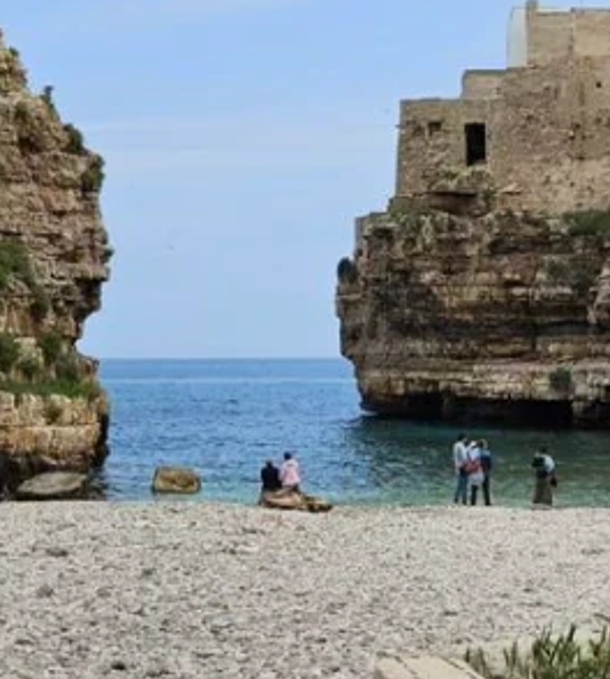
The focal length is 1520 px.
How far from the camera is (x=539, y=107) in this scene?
2714 inches

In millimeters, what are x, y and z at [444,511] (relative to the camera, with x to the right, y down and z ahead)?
(2359, 2904, 25904)

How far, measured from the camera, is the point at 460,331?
69.9 meters

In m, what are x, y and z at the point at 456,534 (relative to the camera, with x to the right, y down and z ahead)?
(2.09, 2.69, 21.19)

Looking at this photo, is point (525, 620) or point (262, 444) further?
point (262, 444)

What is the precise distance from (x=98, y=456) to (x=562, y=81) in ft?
124

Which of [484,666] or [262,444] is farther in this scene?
[262,444]

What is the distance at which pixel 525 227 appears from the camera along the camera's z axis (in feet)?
223

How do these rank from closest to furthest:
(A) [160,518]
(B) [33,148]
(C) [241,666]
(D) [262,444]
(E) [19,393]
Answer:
(C) [241,666], (A) [160,518], (E) [19,393], (B) [33,148], (D) [262,444]

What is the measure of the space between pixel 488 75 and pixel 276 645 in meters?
65.6

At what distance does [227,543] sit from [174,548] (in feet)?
3.42

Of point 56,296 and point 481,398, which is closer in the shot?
point 56,296

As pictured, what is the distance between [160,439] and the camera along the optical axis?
65.2 metres

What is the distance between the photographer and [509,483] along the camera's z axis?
3830cm

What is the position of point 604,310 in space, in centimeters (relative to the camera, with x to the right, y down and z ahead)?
(1256, -122, 6426)

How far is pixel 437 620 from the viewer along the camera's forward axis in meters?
13.7

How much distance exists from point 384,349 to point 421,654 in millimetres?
65625

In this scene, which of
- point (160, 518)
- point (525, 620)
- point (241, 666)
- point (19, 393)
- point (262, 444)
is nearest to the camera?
point (241, 666)

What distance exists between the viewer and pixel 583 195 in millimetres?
68480

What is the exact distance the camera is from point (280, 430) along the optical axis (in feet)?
248

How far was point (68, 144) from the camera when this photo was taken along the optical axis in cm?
3918

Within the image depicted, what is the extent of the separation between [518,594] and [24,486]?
16.3 metres

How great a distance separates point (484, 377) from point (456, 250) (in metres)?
5.82
